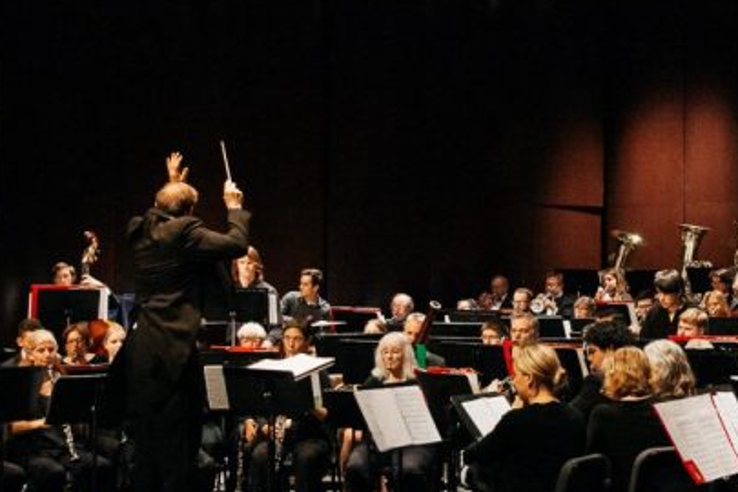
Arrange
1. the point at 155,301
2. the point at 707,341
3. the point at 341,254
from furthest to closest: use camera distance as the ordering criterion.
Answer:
the point at 341,254
the point at 707,341
the point at 155,301

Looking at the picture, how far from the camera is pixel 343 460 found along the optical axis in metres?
9.16

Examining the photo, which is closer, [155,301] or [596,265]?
[155,301]

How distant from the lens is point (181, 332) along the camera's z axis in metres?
6.69

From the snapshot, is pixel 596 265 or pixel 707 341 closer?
pixel 707 341

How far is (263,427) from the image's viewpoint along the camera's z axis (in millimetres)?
9249

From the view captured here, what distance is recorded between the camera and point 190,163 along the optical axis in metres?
14.9

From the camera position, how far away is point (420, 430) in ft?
21.8

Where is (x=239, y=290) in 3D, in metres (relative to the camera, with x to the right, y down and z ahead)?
(-1.07, 0.37, 12.28)

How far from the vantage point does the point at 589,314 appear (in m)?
12.7

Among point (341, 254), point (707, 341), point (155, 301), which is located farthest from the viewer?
point (341, 254)

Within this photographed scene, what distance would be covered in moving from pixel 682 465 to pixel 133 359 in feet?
8.22

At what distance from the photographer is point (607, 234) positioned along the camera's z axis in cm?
1891

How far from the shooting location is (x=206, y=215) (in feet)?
49.3

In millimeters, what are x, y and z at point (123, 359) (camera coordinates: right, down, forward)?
(-1124, 523, 6790)

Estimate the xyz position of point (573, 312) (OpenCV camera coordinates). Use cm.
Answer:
(204, 66, 1456)

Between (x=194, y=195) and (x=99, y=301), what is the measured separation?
5095 mm

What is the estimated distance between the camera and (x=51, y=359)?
8.55 meters

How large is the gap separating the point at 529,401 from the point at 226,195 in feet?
6.29

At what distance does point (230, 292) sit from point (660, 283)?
4.26 metres

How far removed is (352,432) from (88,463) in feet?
5.36

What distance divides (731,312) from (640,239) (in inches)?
172
